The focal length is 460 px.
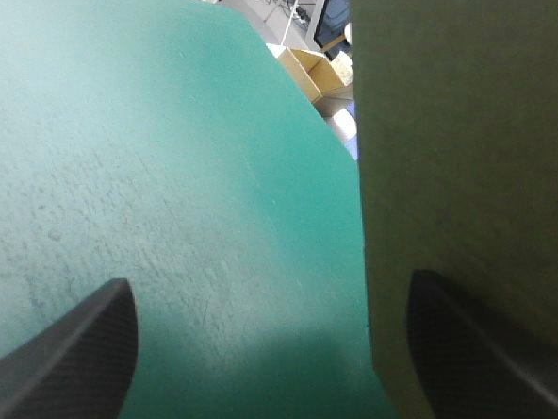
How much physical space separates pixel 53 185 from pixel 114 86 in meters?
0.166

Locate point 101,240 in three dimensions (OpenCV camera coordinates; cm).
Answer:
(-13.7, 2.4, 36.0)

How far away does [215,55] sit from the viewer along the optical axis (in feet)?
2.315

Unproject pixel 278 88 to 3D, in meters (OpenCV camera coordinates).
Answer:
(-0.001, -0.215, 0.817)

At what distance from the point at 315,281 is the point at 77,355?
1.512 feet

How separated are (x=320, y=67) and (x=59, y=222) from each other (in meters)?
1.087

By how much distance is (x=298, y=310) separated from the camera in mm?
485

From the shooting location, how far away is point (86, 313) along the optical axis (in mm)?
96

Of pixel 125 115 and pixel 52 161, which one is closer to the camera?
pixel 52 161

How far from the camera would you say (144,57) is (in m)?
0.555

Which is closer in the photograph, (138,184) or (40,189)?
(40,189)

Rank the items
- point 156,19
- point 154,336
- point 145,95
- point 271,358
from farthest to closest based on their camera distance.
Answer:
point 156,19
point 145,95
point 271,358
point 154,336

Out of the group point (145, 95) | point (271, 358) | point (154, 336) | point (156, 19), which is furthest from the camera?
point (156, 19)

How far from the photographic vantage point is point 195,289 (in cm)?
40.2

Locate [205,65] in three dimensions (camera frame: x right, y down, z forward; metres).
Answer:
(-0.106, -0.207, 0.657)

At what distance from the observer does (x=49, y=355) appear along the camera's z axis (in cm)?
8.2

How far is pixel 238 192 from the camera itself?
0.532 metres

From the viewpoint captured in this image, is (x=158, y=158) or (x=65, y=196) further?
(x=158, y=158)

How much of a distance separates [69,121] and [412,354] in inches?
14.90

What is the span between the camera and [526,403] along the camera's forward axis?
0.071 m

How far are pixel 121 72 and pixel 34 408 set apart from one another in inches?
19.15

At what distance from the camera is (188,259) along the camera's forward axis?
0.415 metres

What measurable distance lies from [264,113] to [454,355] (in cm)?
64.1
